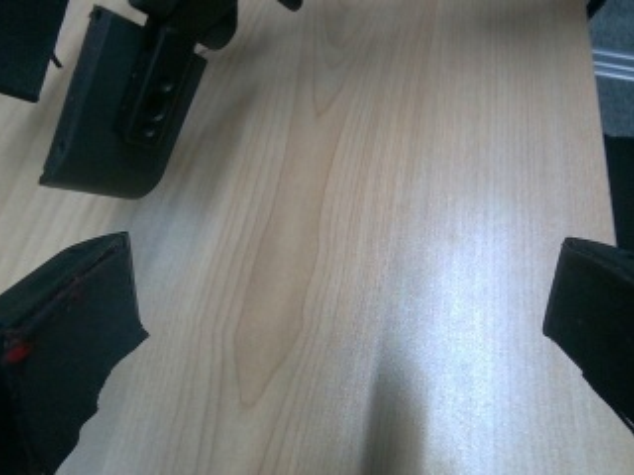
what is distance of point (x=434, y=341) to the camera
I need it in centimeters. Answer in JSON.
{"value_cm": 15.3}

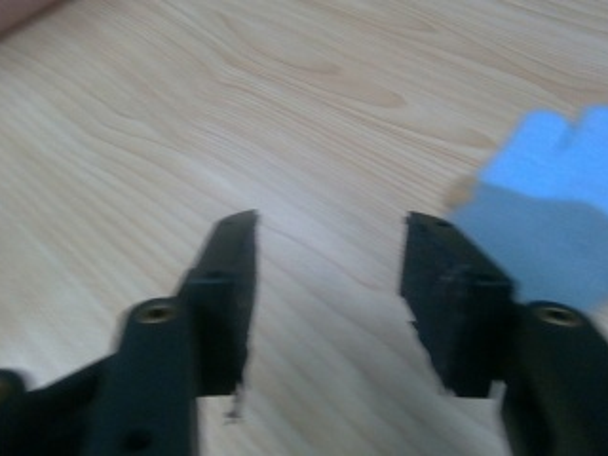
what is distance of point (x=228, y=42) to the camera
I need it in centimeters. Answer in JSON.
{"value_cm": 25.0}

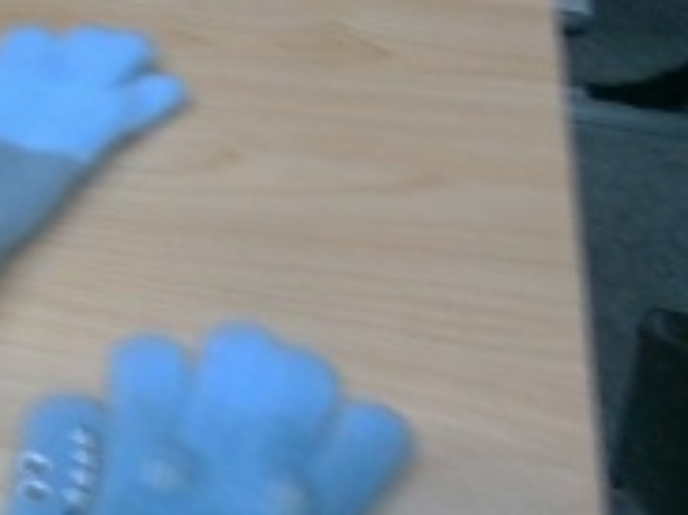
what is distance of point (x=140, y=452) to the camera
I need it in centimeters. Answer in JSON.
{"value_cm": 18.4}

